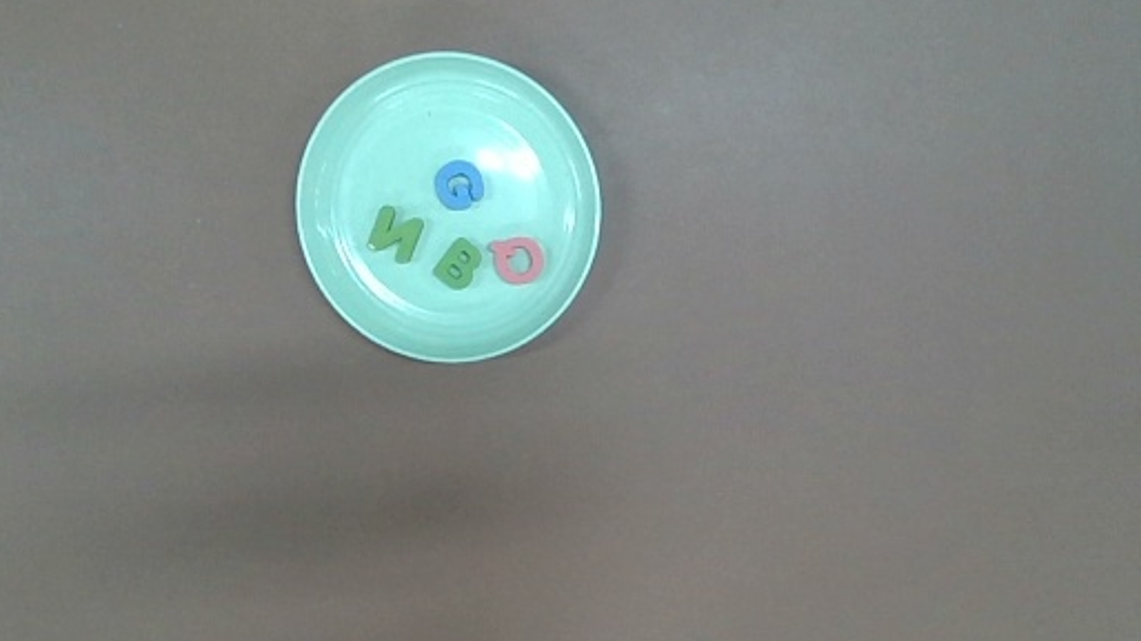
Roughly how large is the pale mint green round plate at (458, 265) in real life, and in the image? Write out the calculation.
Physical size ≈ 19.8 cm
Opposite edges: (449, 54), (449, 362)
Size in the image = 362 - 54 = 308 px
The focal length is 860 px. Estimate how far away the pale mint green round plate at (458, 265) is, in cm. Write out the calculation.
Depth = focal length · physical size / size in the image = 860 · 19.8 / 308 = 55.3 cm
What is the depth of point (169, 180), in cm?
57.8
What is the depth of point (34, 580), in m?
0.638
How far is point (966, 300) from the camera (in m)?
0.596
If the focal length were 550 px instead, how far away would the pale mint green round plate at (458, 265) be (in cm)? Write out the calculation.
Depth = focal length · physical size / size in the image = 550 · 19.8 / 308 = 35.4 cm
